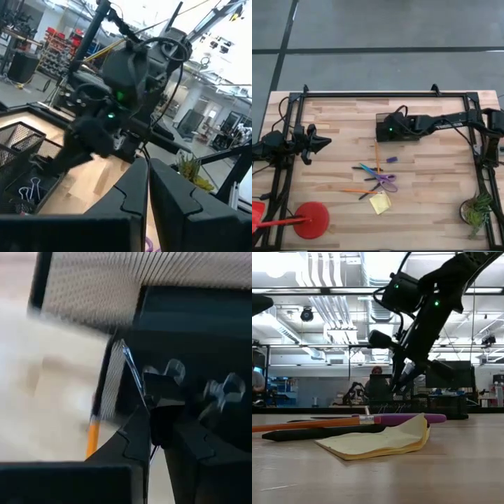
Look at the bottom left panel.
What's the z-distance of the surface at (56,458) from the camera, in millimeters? about 220 millimeters
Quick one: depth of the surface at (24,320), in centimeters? about 24.7 centimeters
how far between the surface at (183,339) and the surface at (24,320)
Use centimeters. about 17.3 centimeters
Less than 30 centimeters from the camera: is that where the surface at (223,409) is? yes
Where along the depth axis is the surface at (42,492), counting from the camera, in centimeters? about 3.7 centimeters
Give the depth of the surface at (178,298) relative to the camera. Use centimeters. about 18.1 centimeters
